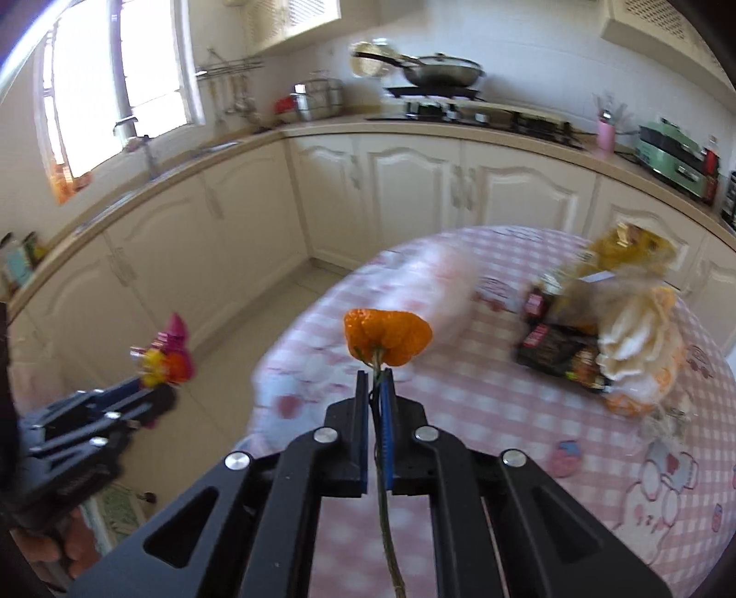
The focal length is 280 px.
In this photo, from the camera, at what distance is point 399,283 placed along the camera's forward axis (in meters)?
0.236

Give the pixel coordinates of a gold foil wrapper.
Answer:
(631, 247)

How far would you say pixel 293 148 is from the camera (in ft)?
3.544

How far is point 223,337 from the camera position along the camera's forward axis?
47.38 inches

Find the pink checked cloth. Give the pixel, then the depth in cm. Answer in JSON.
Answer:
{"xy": [483, 404], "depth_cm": 18.2}

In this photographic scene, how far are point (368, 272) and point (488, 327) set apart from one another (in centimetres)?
14.1

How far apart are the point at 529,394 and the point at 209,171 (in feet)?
3.757

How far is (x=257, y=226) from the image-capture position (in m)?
1.153

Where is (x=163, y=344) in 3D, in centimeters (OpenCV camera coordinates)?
(-13.1, 2.3, 14.3)

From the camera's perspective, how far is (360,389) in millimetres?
103

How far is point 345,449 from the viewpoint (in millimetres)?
75

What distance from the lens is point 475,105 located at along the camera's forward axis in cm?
68.9

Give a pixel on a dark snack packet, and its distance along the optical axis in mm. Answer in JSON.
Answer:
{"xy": [561, 349], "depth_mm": 188}

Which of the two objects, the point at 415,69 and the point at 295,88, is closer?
the point at 415,69

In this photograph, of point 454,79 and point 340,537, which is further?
point 454,79

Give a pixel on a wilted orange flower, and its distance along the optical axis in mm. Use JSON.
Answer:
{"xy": [388, 338], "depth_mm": 123}

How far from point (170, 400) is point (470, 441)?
0.194 metres

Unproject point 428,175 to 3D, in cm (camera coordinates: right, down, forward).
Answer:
(18.4, -42.9, 83.3)

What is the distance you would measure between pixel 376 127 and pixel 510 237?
71.3 centimetres

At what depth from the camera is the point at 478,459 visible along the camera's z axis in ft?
0.231

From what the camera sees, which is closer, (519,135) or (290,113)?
(519,135)
